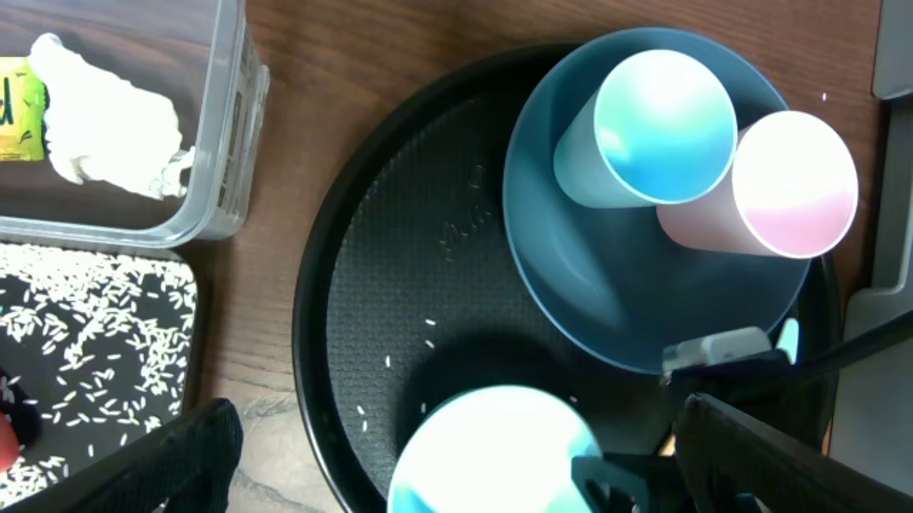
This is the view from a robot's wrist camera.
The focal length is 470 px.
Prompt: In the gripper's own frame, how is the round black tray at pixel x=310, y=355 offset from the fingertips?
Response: 3.3 in to the left, 3.6 in down, 5.5 in forward.

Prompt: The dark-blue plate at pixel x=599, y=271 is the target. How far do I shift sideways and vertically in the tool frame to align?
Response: 3.6 in to the right, 2.7 in down.

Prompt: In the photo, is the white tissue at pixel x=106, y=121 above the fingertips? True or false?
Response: True.

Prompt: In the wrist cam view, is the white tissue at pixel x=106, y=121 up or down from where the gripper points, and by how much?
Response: 1.2 in up.

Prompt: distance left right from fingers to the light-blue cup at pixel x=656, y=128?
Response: 4.4 in to the right.

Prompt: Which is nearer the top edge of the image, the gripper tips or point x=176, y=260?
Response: Point x=176, y=260.

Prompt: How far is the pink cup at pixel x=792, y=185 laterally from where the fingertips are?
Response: 6.8 in to the right.

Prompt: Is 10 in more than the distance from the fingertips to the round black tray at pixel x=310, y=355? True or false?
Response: True.

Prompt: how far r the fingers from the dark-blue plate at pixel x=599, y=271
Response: 9.0 in.

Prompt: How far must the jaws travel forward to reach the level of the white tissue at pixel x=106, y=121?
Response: 6.7 in.

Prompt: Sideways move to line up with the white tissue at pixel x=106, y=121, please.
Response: 7.1 in to the left.

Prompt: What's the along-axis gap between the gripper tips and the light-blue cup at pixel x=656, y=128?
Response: 7.7 in.

